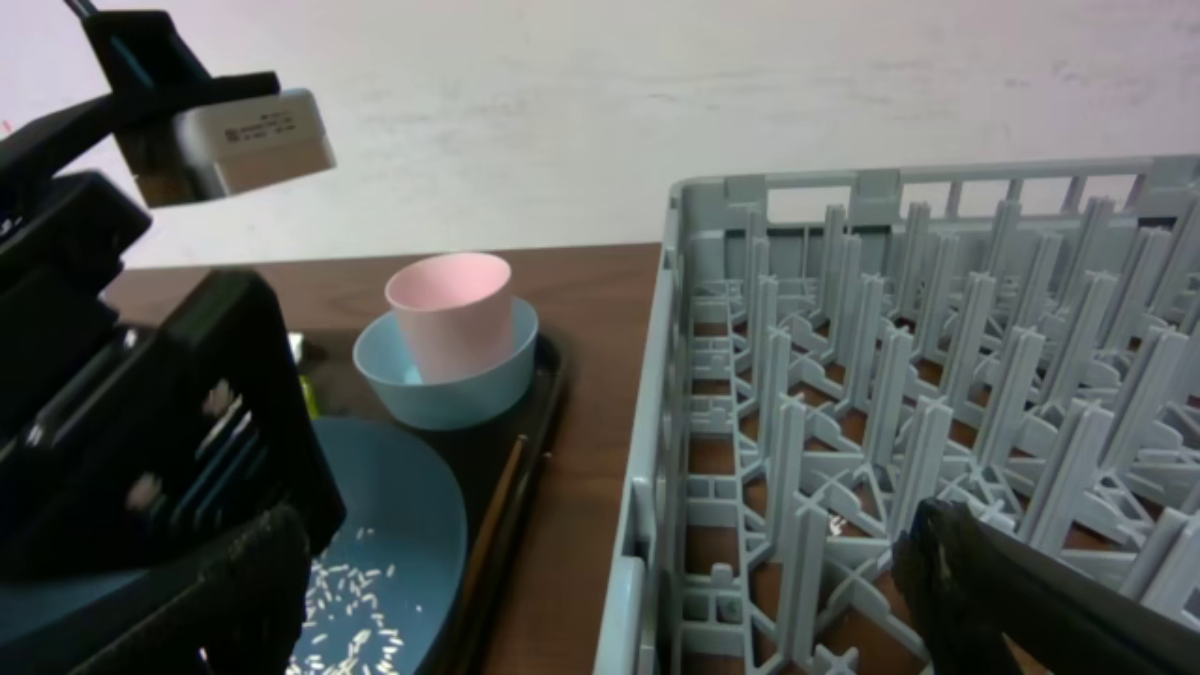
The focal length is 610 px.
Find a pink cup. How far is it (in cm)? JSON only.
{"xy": [432, 291], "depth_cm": 38.8}
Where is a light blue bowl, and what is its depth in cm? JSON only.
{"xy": [456, 404], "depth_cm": 36.2}
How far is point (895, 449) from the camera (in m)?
0.30
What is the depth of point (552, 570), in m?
0.29
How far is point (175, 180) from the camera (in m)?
0.15
